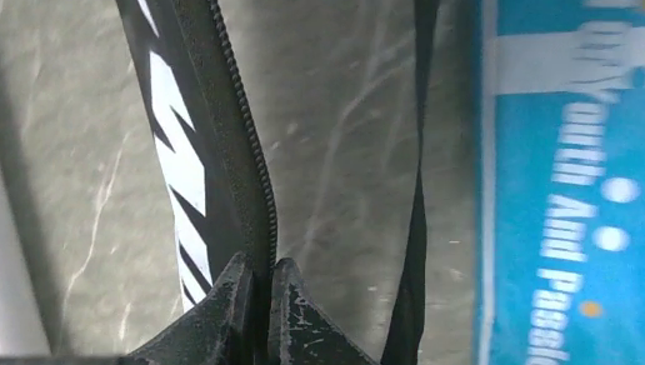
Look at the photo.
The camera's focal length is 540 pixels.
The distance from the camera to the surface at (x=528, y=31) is 26.3 cm.
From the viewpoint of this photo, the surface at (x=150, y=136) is 32.3 cm away.
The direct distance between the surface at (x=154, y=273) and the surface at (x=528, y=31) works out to 25.1 cm.
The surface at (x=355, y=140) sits 30.1 cm from the camera.
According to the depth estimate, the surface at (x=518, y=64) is 26.6 cm from the camera.
